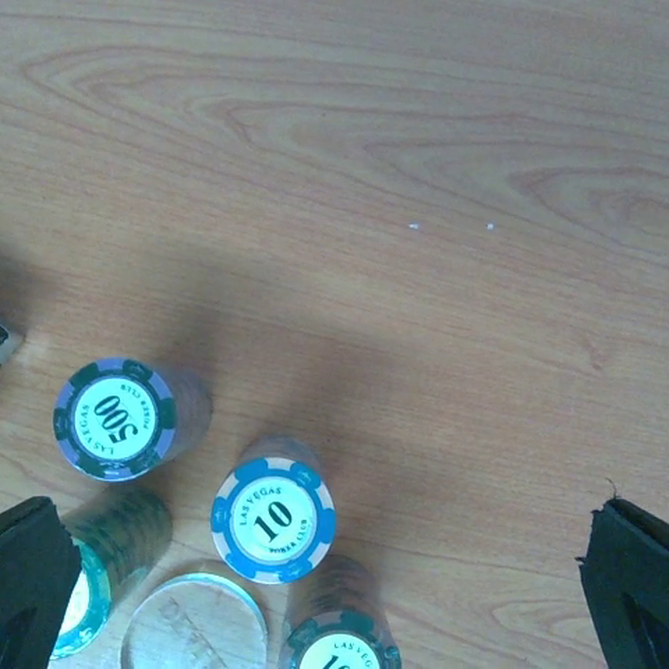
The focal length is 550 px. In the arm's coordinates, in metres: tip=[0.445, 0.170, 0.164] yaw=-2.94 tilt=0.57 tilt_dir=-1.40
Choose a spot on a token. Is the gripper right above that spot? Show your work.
Token: pixel (273, 521)
Spot straight below the gripper: (321, 466)
Error right in the picture ~ -0.015 m
Error up in the picture ~ -0.017 m
Picture right, in the arm's axes = (cos(yaw), sin(yaw)) = (cos(-2.94), sin(-2.94)) = (-0.980, -0.200)
Picture up, in the arm's axes = (-sin(yaw), cos(yaw)) = (0.200, -0.980)
Move = error right * picture right + error up * picture up = -0.015 * (-0.980, -0.200) + (-0.017) * (0.200, -0.980) = (0.011, 0.020) m
Goal = tip + move = (0.445, 0.170) + (0.011, 0.020) = (0.456, 0.190) m
Distance to move = sqrt(0.011**2 + 0.020**2) = 0.023 m
Lined up (within 0.02 m)? 0.023 >= 0.02, so no
